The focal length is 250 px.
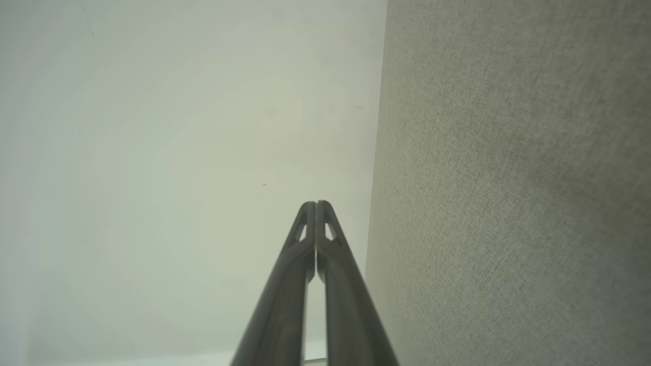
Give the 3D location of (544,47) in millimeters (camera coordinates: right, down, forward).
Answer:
(110, -79, 122)

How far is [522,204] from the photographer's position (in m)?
0.143

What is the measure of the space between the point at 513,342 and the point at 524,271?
5.0 cm

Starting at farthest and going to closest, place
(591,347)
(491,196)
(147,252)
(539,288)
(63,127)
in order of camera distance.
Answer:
(147,252) → (63,127) → (491,196) → (539,288) → (591,347)

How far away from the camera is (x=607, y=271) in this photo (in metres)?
0.103

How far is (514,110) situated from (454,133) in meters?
0.058

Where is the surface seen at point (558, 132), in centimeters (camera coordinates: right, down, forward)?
(11.4, -3.4, 12.0)

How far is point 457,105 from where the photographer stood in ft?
0.640

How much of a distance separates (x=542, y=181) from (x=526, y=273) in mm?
55

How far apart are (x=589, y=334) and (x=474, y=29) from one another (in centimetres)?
19.3

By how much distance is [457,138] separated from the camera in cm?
19.7

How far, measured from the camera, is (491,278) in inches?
6.71

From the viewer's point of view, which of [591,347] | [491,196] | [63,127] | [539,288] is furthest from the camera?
[63,127]

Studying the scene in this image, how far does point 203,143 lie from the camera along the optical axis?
464mm

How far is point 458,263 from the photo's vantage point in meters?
0.205

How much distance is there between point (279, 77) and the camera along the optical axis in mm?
454

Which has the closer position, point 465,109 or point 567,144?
point 567,144

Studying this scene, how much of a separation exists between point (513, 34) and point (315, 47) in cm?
36.2

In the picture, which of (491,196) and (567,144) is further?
(491,196)

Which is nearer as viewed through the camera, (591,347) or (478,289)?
(591,347)

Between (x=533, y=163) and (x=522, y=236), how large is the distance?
0.043 m

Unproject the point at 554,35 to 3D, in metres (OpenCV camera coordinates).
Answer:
(0.111, -0.081, 0.116)

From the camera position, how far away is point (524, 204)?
0.143 meters
